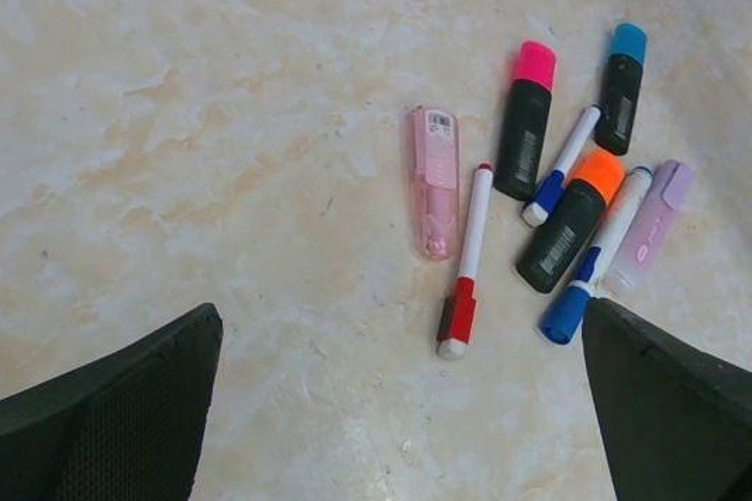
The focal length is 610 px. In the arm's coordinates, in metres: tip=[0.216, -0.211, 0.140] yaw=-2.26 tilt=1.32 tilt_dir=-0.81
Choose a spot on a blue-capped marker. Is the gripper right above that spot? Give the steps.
Blue-capped marker: pixel (538, 207)
Where the gripper would land: (269, 392)
Error right in the picture: about 0.137 m
Error up in the picture: about 0.110 m
Picture right, in the arm's axes = (cos(yaw), sin(yaw)) = (cos(-2.26), sin(-2.26)) = (-0.636, -0.772)
Picture up, in the arm's axes = (-sin(yaw), cos(yaw)) = (0.772, -0.636)
Move = error right * picture right + error up * picture up = 0.137 * (-0.636, -0.772) + 0.110 * (0.772, -0.636) = (-0.002, -0.176) m
Target = tip + move = (0.216, -0.211) + (-0.002, -0.176) = (0.214, -0.387) m
Distance to move = sqrt((-0.002)^2 + (-0.176)^2) = 0.176 m
Lined up (within 0.02 m)? 0.176 >= 0.02, so no
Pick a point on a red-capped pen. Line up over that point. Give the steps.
Red-capped pen: pixel (459, 304)
Where the gripper would land: (269, 392)
Error right in the picture: about 0.085 m
Error up in the picture: about 0.047 m
Picture right, in the arm's axes = (cos(yaw), sin(yaw)) = (cos(-2.26), sin(-2.26)) = (-0.636, -0.772)
Picture up, in the arm's axes = (-sin(yaw), cos(yaw)) = (0.772, -0.636)
Move = error right * picture right + error up * picture up = 0.085 * (-0.636, -0.772) + 0.047 * (0.772, -0.636) = (-0.018, -0.096) m
Target = tip + move = (0.216, -0.211) + (-0.018, -0.096) = (0.198, -0.307) m
Distance to move = sqrt((-0.018)^2 + (-0.096)^2) = 0.098 m
Lined up before moving (within 0.02 m)? 0.098 >= 0.02, so no
